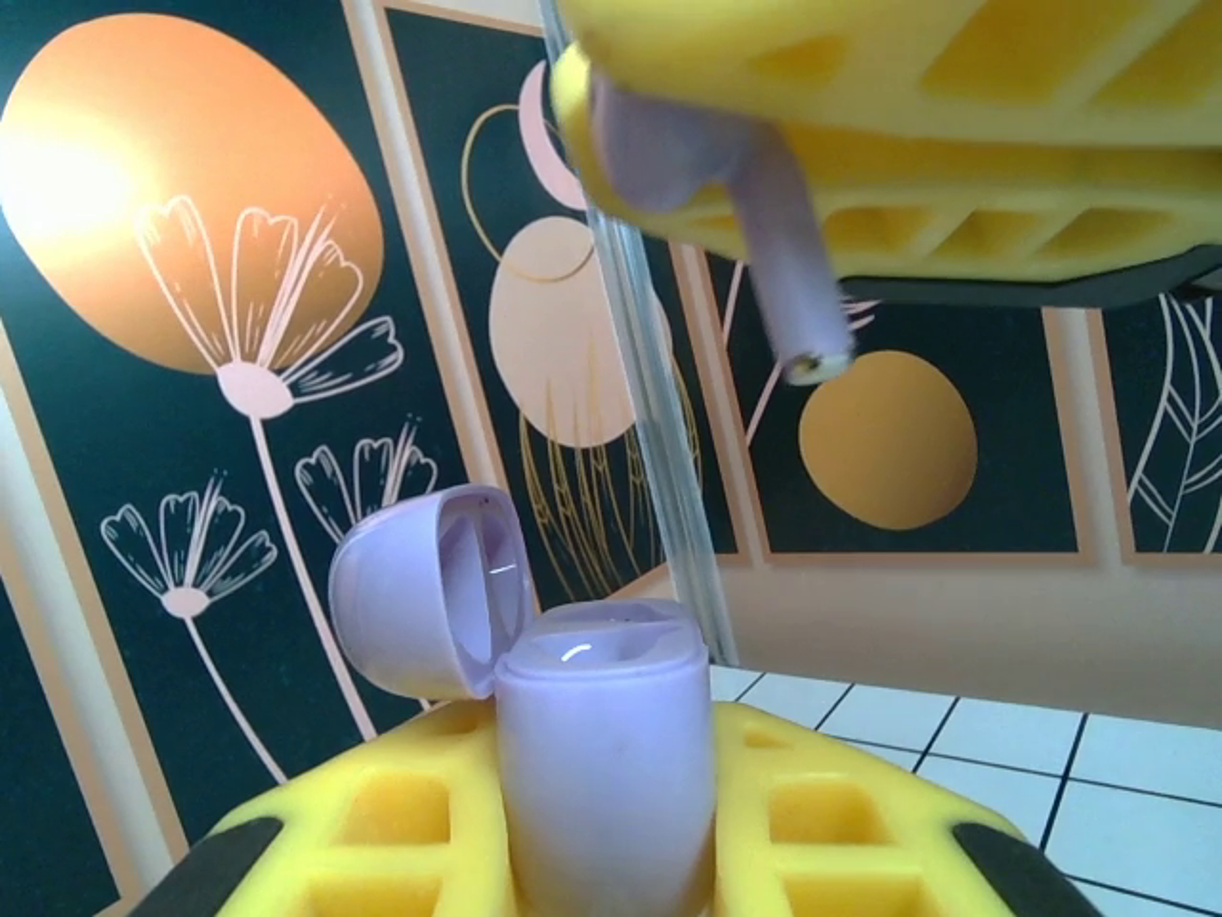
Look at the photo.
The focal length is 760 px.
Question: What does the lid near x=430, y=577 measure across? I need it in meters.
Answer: approx. 0.023 metres

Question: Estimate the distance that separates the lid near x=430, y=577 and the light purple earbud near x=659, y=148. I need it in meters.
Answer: approx. 0.043 metres

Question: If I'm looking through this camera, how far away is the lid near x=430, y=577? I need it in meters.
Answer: approx. 0.071 metres

